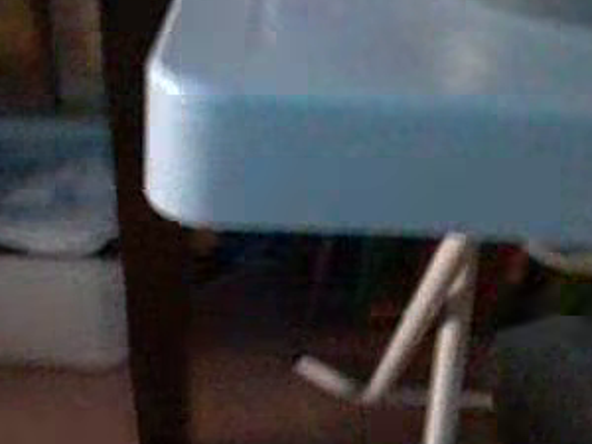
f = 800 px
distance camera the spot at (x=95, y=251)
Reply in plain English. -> The camera sees the spot at (x=95, y=251) at a depth of 1001 mm.
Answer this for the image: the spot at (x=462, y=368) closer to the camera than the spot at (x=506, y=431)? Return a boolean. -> False
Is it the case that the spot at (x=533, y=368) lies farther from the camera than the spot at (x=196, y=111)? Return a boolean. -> False
